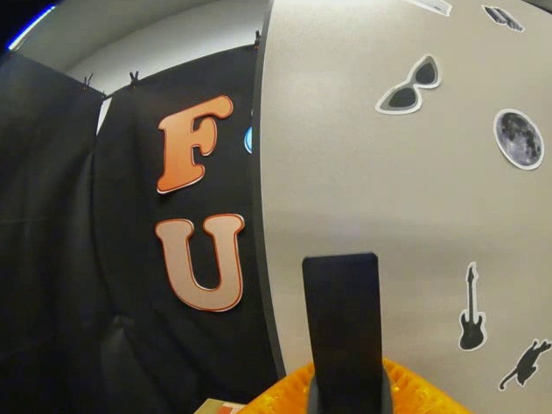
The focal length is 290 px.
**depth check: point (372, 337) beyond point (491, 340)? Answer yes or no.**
No

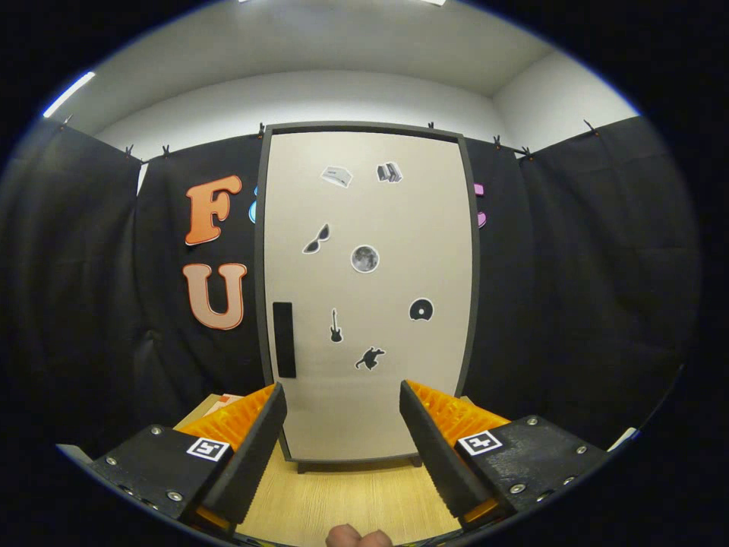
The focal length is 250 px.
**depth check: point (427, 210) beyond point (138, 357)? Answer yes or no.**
No

